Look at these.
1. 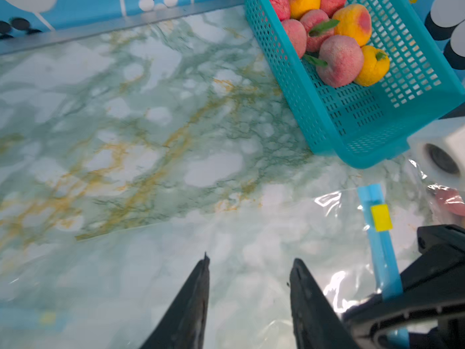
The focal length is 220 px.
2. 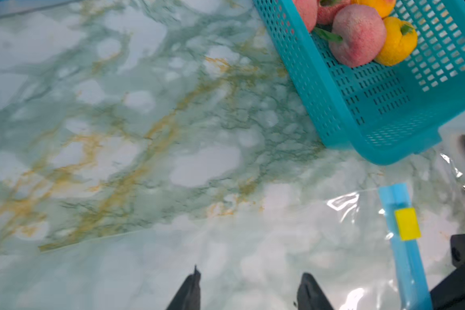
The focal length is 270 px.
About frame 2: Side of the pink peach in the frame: right.
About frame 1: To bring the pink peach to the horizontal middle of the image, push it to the left.
